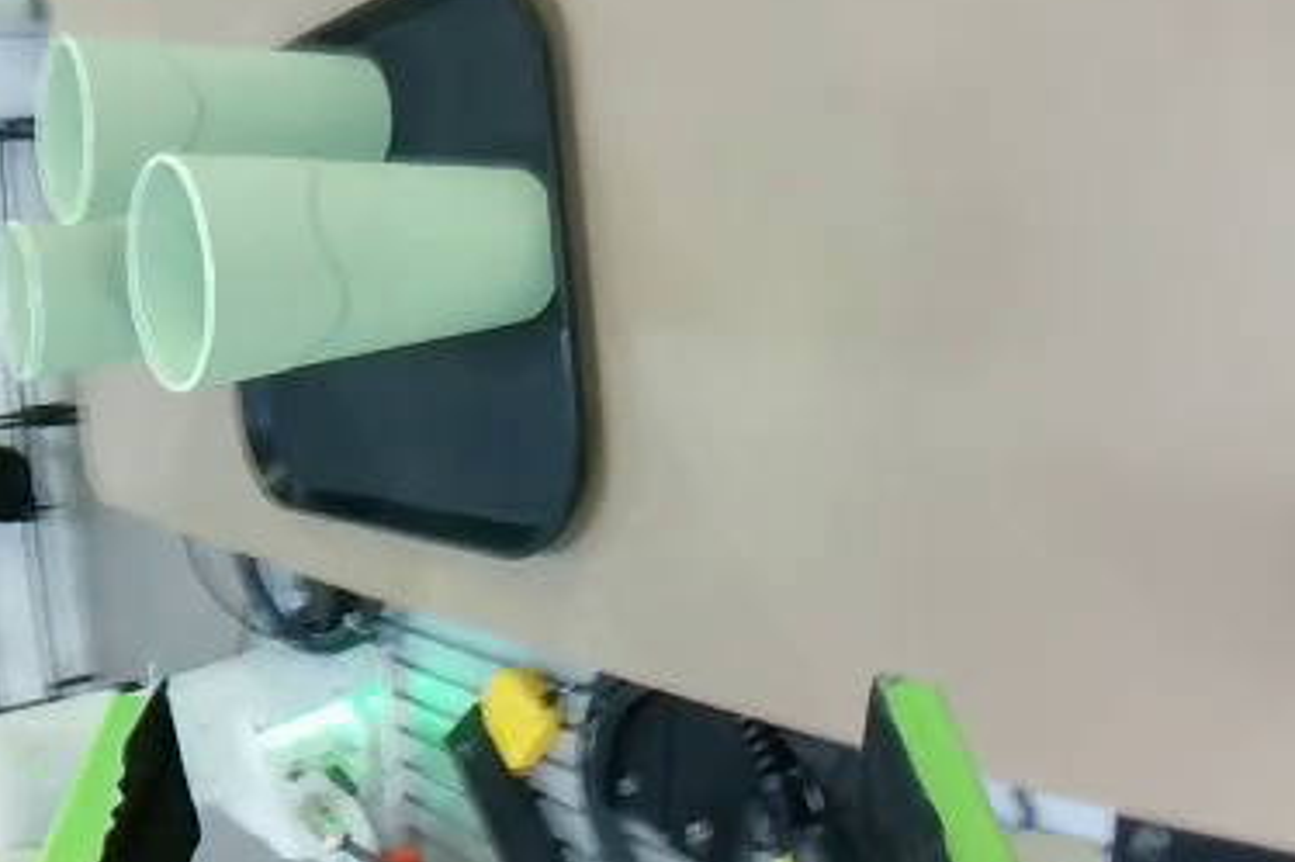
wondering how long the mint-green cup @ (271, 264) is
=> Approximately 16.9 cm
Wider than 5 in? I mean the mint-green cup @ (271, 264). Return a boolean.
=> False
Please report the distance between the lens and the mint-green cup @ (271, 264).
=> Approximately 42.6 cm
